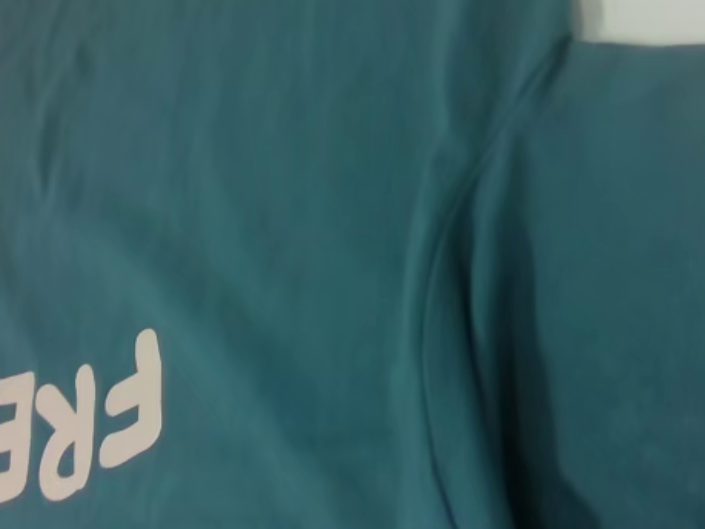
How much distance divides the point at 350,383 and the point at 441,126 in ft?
0.278

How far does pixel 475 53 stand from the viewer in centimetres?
29.4

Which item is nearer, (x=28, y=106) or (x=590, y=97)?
(x=590, y=97)

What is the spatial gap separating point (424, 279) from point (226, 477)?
94 mm

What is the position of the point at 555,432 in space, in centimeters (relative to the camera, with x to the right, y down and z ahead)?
(5.2, 4.3, 23.6)

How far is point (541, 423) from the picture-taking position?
239 millimetres

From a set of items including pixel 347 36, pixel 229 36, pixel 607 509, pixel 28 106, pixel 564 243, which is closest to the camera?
pixel 607 509

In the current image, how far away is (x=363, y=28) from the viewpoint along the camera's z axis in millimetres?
332

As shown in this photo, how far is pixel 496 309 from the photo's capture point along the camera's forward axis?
10.15 inches

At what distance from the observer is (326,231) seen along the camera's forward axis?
310 millimetres

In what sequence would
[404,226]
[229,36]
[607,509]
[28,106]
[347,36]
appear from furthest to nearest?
[28,106] > [229,36] > [347,36] > [404,226] > [607,509]

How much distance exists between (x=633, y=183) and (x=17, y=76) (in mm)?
348

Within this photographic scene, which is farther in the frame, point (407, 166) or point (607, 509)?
point (407, 166)

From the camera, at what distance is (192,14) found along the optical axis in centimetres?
40.3

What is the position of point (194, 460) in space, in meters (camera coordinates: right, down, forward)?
(-0.053, 0.066, 0.315)

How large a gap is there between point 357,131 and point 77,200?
155mm

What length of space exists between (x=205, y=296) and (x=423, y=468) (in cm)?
11.9

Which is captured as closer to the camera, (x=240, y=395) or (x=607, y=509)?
(x=607, y=509)

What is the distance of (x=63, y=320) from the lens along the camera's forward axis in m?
0.390

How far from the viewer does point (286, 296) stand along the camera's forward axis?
12.29 inches

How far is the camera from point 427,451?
0.257m

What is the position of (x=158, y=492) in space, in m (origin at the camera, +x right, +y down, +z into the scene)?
(-0.066, 0.079, 0.320)

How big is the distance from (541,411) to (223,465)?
116 millimetres
